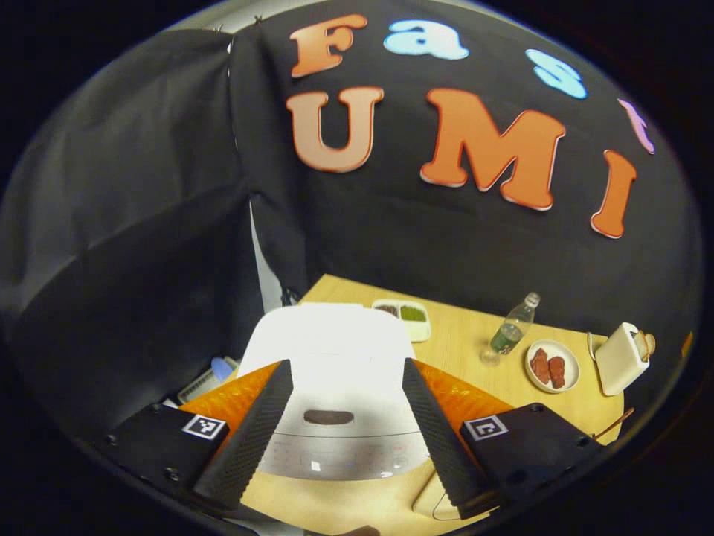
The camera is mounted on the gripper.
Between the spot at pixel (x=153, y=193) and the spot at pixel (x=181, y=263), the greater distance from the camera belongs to the spot at pixel (x=181, y=263).
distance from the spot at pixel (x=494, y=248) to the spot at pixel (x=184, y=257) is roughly 894 millimetres
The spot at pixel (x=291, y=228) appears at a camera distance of 900 millimetres.
